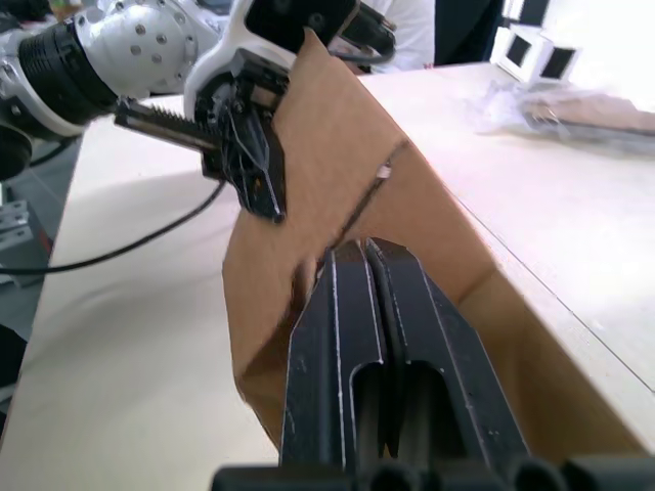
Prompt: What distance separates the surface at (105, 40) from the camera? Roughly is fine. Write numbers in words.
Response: two hundred sixteen millimetres

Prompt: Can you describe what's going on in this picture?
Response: A robot arm's black gripper is at the edge of a brown cardboard piece on a pale table, while another dark gripper points toward it from the foreground.

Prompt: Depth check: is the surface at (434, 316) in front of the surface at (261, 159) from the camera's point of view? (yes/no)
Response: yes

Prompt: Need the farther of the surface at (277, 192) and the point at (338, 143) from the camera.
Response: the surface at (277, 192)

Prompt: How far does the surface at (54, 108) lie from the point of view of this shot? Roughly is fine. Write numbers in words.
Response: two hundred thirty-five millimetres

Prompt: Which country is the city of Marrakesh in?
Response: Marrakesh is in Morocco.

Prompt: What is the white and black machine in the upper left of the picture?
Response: It is a robot arm with a black gripper on its end.

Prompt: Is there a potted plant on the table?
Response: No, there is no potted plant on the table.

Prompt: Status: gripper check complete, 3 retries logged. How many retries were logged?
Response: 3 retries

